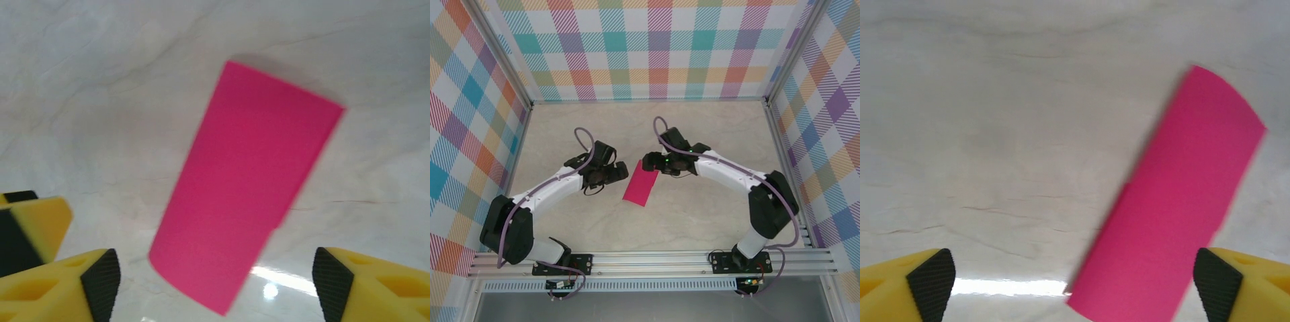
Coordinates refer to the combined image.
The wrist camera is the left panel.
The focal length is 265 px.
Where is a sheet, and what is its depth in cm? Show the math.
Location: (248, 181)
Opposite edges: (191, 297), (286, 82)
Size in the image = sqrt((286 - 191)^2 + (297 - 82)^2) = 235 px
Real size ≈ 20.1 cm
Depth = focal length * real size / size in the image = 265 * 20.1 / 235 = 22.7 cm
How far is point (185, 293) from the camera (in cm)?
24.4
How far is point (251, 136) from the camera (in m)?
0.20
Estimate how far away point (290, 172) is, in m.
0.19
